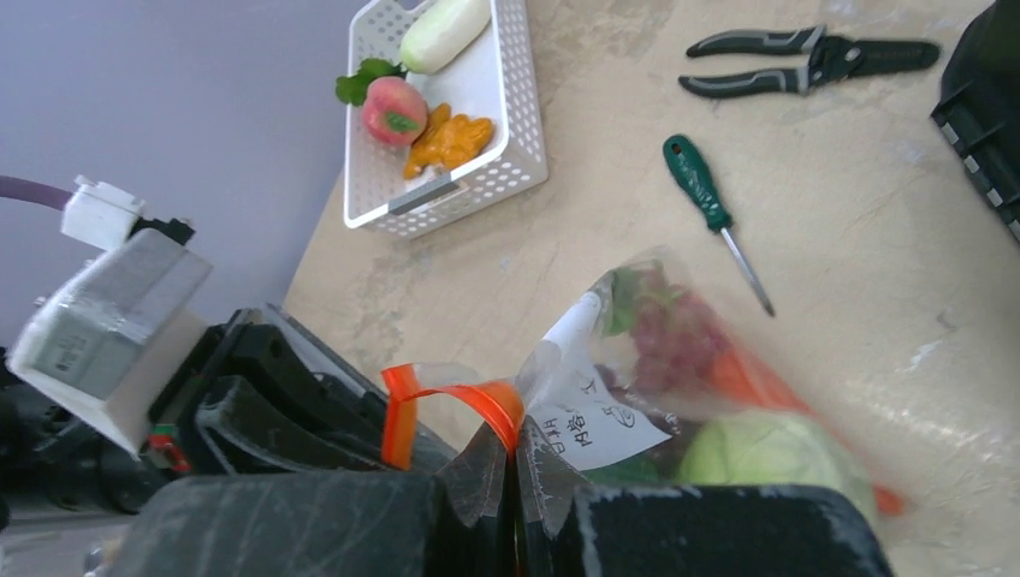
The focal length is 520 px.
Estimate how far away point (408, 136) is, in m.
0.572
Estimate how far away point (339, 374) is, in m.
0.607
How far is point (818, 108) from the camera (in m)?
0.381
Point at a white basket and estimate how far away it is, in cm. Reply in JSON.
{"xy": [395, 204], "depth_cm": 50.1}
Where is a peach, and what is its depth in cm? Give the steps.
Pixel: (395, 111)
Edges: (386, 143), (404, 81)
Apparent span = sqrt((404 - 386)^2 + (143 - 81)^2) = 65 px
True span: about 6.9 cm
Distance from the camera = focal length * true span / apparent span = 520 * 6.9 / 65 = 55.2 cm
